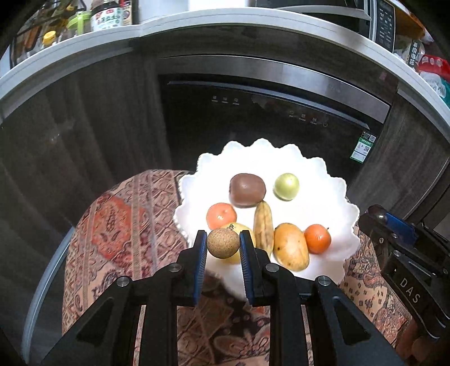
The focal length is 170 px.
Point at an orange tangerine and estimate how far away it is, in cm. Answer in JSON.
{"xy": [221, 215], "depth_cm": 24.3}
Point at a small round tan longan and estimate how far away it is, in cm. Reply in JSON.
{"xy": [223, 243], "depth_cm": 11.2}
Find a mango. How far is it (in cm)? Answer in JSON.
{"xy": [291, 245], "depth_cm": 21.5}
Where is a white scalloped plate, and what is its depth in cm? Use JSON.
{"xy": [323, 180], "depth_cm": 28.4}
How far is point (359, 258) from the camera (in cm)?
22.6
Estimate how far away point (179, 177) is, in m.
0.351
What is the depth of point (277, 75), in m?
0.290
